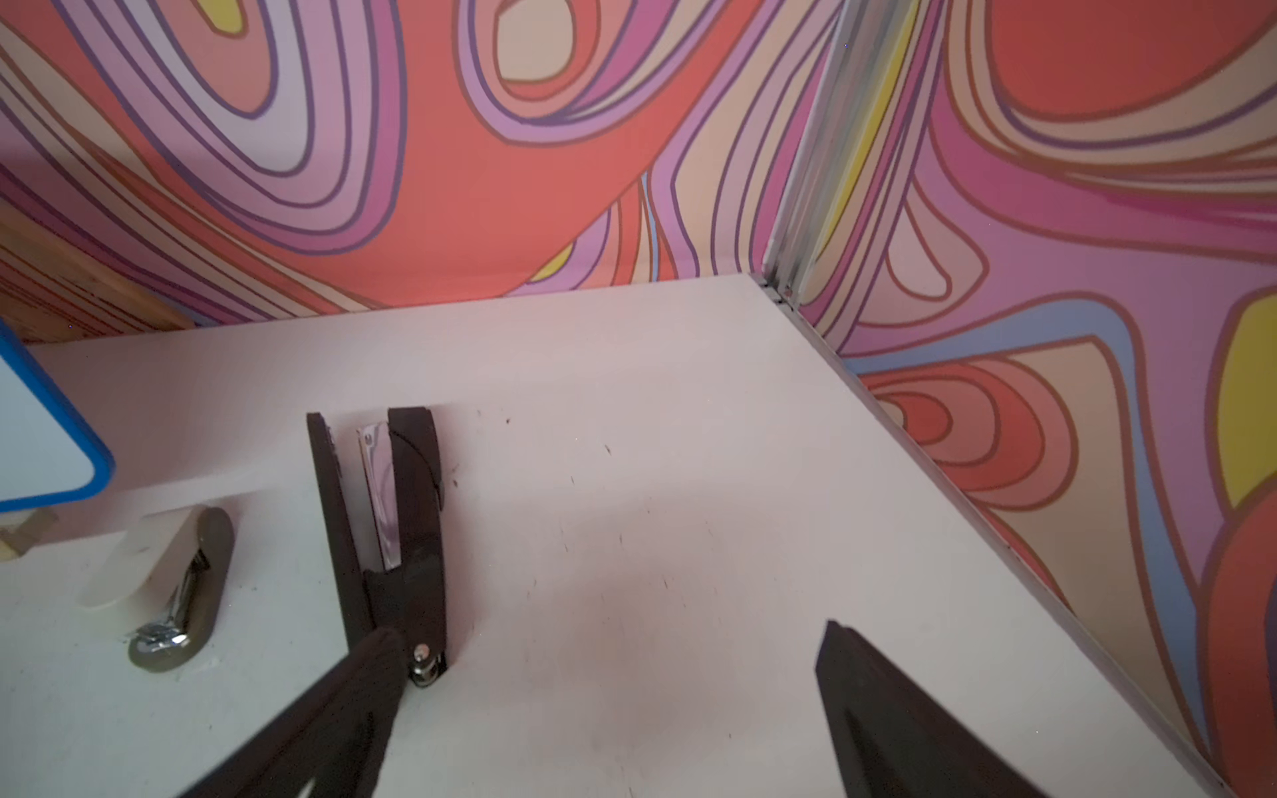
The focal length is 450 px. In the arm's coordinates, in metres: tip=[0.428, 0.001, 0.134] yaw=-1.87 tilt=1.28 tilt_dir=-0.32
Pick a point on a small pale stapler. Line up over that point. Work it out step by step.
Small pale stapler: at (177, 587)
Going straight down, the gripper lands at: (598, 772)
Offset right in the image ≈ -0.192 m
Offset up in the image ≈ 0.054 m
Image right, in the arm's axes = (cos(yaw), sin(yaw)) = (cos(-1.87), sin(-1.87)) = (-0.295, -0.956)
Image up, in the arm's axes = (-sin(yaw), cos(yaw)) = (0.956, -0.295)
Move = offset right · image right + offset up · image up = -0.192 · (-0.295, -0.956) + 0.054 · (0.956, -0.295) = (0.108, 0.168) m
Goal = tip + move = (0.428, 0.001) + (0.108, 0.168) = (0.536, 0.169) m
Distance to move = √(0.108² + 0.168²) = 0.200 m
Lined up before the move (within 0.02 m)? 0.200 ≥ 0.02, so no
